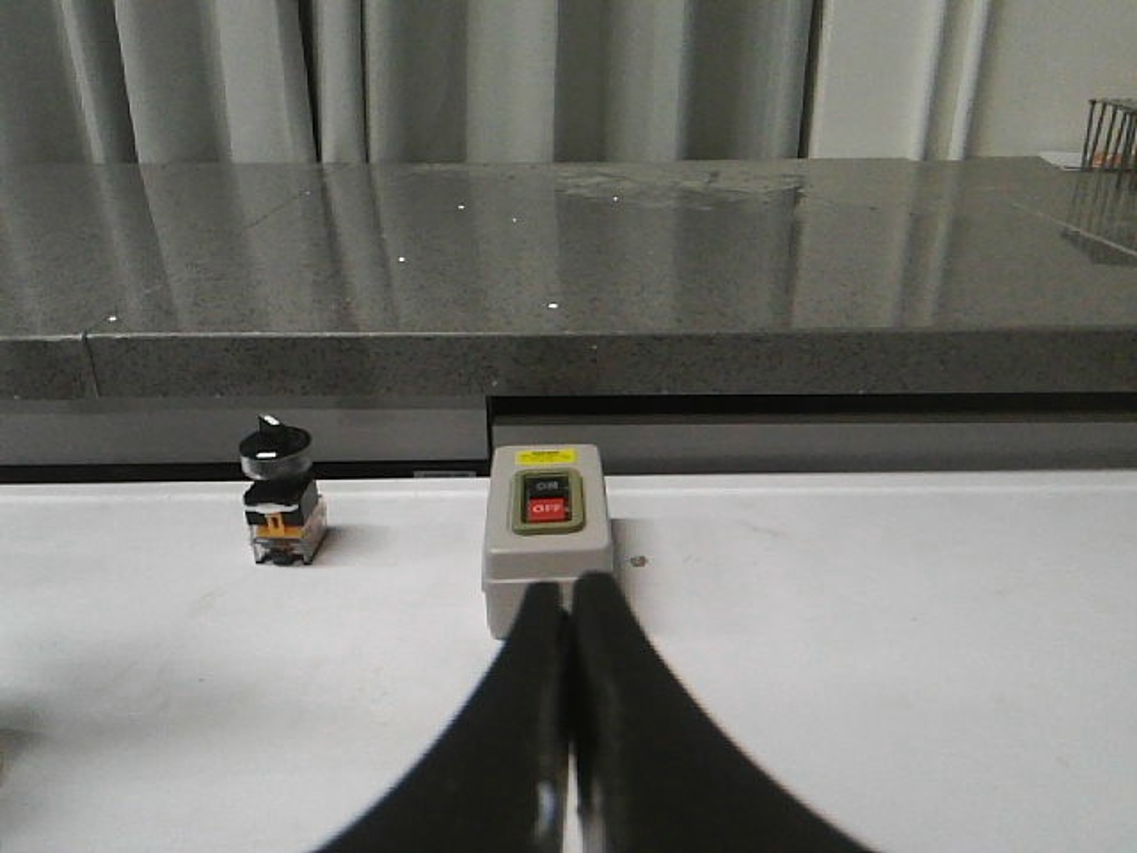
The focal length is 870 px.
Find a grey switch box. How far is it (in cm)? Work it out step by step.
Pixel: (546, 516)
Opposite edges: (486, 542), (612, 538)
Span in the image = √((612 − 486)² + (542 − 538)²) = 126 px
Actual span ≈ 5.7 cm
Depth = focal length × actual span / span in the image = 870 × 5.7 / 126 = 39.4 cm
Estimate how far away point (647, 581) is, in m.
0.451
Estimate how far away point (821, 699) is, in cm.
37.3
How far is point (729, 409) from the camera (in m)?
0.554
